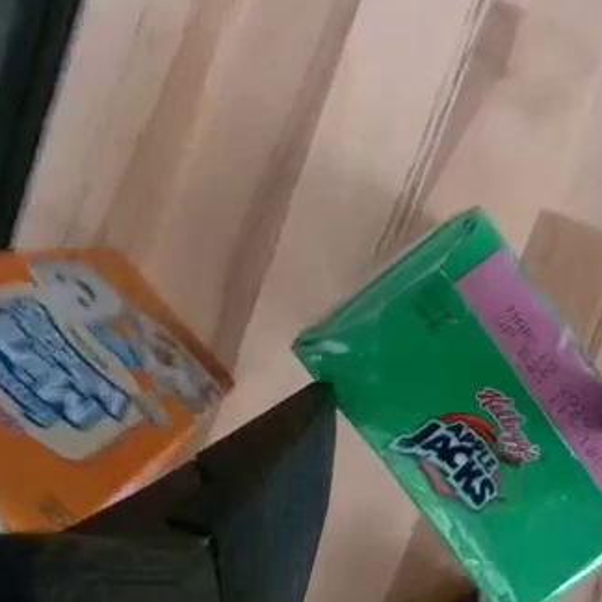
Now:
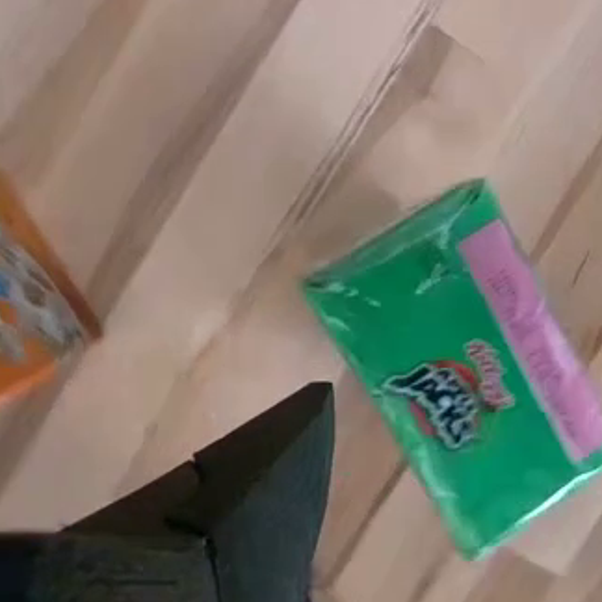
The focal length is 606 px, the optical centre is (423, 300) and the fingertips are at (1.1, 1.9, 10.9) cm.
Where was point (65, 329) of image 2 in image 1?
[199, 385]
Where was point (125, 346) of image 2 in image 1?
[255, 391]
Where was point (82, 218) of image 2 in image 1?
[193, 276]
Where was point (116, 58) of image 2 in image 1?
[194, 116]
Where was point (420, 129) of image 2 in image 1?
[503, 113]
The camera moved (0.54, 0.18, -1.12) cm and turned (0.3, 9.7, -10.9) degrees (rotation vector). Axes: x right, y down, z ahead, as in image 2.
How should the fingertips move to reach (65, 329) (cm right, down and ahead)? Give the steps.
In image 1: (199, 385)
Lens distortion: small
Without the rotation = (199, 385) rotated by (-0.3, -9.7, 10.9) degrees = (60, 338)
Shift in y = 338 − 329 = 9 px, too small to triangulate
Depth by eye ≈ 20.5 cm
Right of the camera = (x − centre x) × depth ÷ focal length = (65 − 423) × 20.5 ÷ 606 = -12.1 cm
Down from the camera = (y − centre y) × depth ÷ focal length = (329 − 300) × 20.5 ÷ 606 = 1.0 cm
From the fingertips = (right, down, depth) − fingertips = (-12.1, 1.0, 20.5) − (1.1, 1.9, 10.9) = (-13.2, -0.9, 9.6) cm
If I closed now, would that point be between the fingertips? no
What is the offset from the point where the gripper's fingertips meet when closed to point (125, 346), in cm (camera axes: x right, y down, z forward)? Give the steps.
In image 1: (255, 391)
Lens distortion: small
Without the rotation = (255, 391) rotated by (-0.3, -9.7, 10.9) degrees = (122, 355)
Shift in y = 355 − 346 = 9 px, too small to triangulate
Depth by eye ≈ 23.2 cm
Right of the camera = (x − centre x) × depth ÷ focal length = (125 − 423) × 23.2 ÷ 606 = -11.4 cm
Down from the camera = (y − centre y) × depth ÷ focal length = (346 − 300) × 23.2 ÷ 606 = 1.8 cm
From the fingertips = (right, down, depth) − fingertips = (-11.4, 1.8, 23.2) − (1.1, 1.9, 10.9) = (-12.5, -0.1, 12.3) cm
If I closed now, would that point be between the fingertips? no
